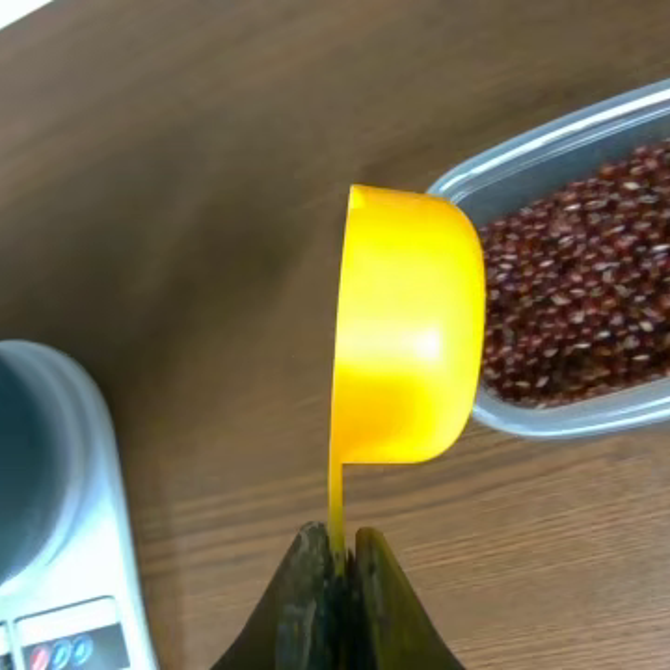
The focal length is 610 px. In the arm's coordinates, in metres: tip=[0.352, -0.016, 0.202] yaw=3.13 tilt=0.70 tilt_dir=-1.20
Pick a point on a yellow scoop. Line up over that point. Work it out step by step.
Yellow scoop: at (414, 272)
Going straight down, the gripper lands at: (480, 496)
Offset right in the picture ≈ 0.010 m (measured in the arm's xy plane; from this camera angle, the point appears left of the landing spot)
Offset up in the picture ≈ 0.048 m
Picture right, in the arm's axes = (cos(yaw), sin(yaw)) = (cos(3.13), sin(3.13)) = (-1.000, 0.012)
Picture up, in the arm's axes = (-sin(yaw), cos(yaw)) = (-0.012, -1.000)
Move = offset right × picture right + offset up × picture up = 0.010 × (-1.000, 0.012) + 0.048 × (-0.012, -1.000) = (-0.011, -0.048) m
New position = tip + move = (0.352, -0.016) + (-0.011, -0.048) = (0.341, -0.064) m
Length of the move = √((-0.011)² + (-0.048)²) = 0.049 m
Lined up to begin with (within 0.02 m)? 0.049 ≥ 0.02, so no
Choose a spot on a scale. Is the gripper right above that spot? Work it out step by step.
Scale: at (62, 620)
Going straight down, the gripper lands at: (480, 496)
Offset right in the picture ≈ -0.222 m
Offset up in the picture ≈ -0.070 m
Picture right, in the arm's axes = (cos(yaw), sin(yaw)) = (cos(3.13), sin(3.13)) = (-1.000, 0.012)
Picture up, in the arm's axes = (-sin(yaw), cos(yaw)) = (-0.012, -1.000)
Move = offset right × picture right + offset up × picture up = -0.222 × (-1.000, 0.012) + (-0.070) × (-0.012, -1.000) = (0.223, 0.067) m
New position = tip + move = (0.352, -0.016) + (0.223, 0.067) = (0.575, 0.051) m
Length of the move = √(0.223² + 0.067²) = 0.233 m
Lined up (within 0.02 m)? 0.233 ≥ 0.02, so no
